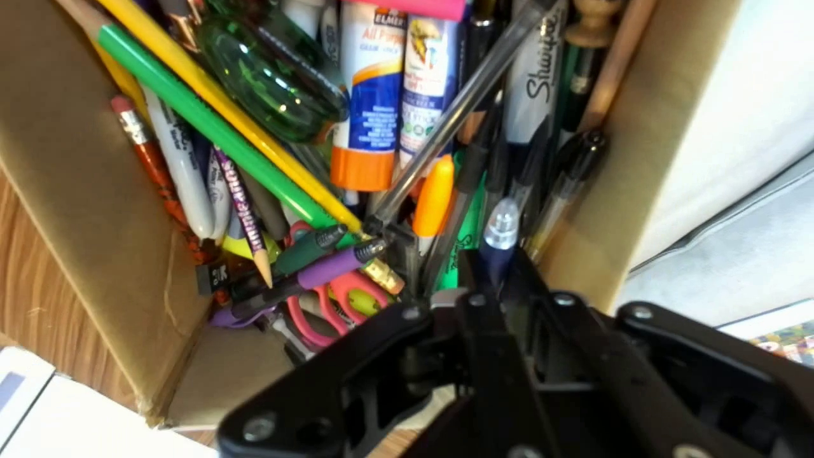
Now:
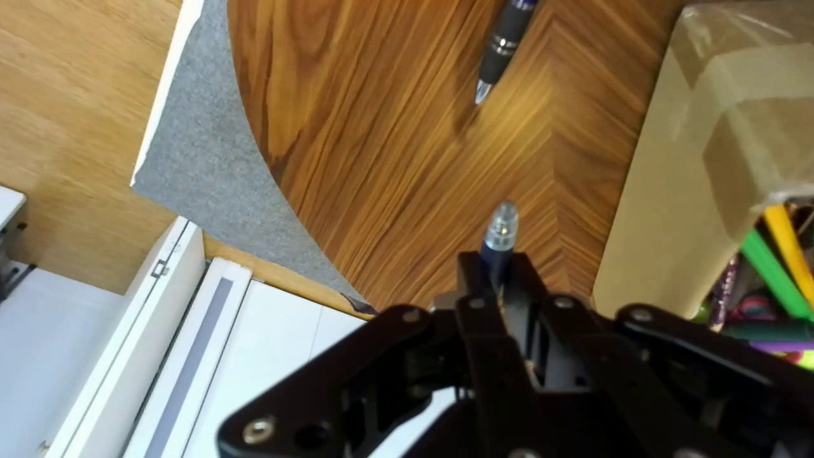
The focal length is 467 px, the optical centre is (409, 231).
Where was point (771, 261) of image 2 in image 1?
[193, 106]
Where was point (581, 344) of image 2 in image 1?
on the gripper
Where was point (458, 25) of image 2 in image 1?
out of view
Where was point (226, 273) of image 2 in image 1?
[18, 368]
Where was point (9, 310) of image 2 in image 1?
out of view
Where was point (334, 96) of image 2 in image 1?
out of view
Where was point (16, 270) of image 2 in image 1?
out of view
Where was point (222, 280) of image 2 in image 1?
[12, 375]
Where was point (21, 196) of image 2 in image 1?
out of view
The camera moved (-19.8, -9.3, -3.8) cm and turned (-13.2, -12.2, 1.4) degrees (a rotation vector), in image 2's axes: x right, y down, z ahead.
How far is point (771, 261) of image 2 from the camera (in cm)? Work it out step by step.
Match in image 1: (193, 106)
Lens distortion: small
With the camera's turn undone = (193, 106) rotated by (13.2, 12.2, -1.4) degrees = (287, 0)
Disparity in x = 287 - 771 = -484 px
Pixels from centre = 287 - 409 = -122 px
Depth = (focal length * move right - pixels from centre * move ahead) / disparity = (467 * (-19.8) - (-122) * (-3.8)) / (-484) = (-9246.6 - 463.6) / (-484) = -9710.2 / (-484) = 20.1 cm
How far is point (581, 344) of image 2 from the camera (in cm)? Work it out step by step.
Match in image 1: it moves with the camera, so can't triangulate
Depth ≈ 10.1 cm
